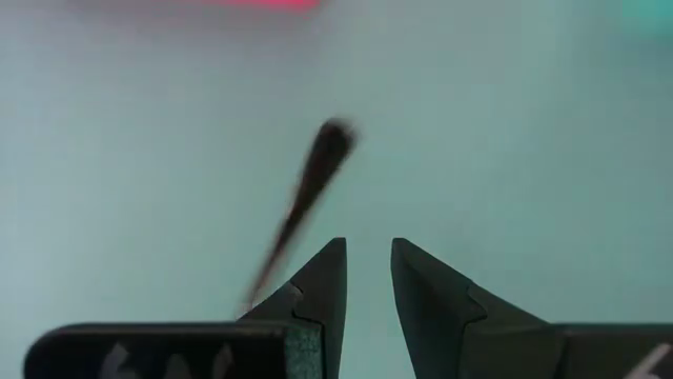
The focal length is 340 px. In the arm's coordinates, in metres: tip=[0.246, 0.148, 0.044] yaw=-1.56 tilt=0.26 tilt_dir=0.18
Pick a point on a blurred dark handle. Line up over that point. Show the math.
Blurred dark handle: at (315, 180)
Going straight down, the gripper lands at: (365, 221)
Gap right in the picture ≈ -0.025 m
Gap up in the picture ≈ 0.020 m
Picture right, in the arm's axes = (cos(yaw), sin(yaw)) = (cos(-1.56), sin(-1.56)) = (0.011, -1.000)
Picture up, in the arm's axes = (-sin(yaw), cos(yaw)) = (1.000, 0.011)
Move = gap right · picture right + gap up · picture up = -0.025 · (0.011, -1.000) + 0.020 · (1.000, 0.011) = (0.020, 0.025) m
Goal = tip + move = (0.246, 0.148) + (0.020, 0.025) = (0.266, 0.173) m
Distance to move = √(0.020² + 0.025²) = 0.032 m
Already lined up (within 0.02 m)? 0.032 ≥ 0.02, so no
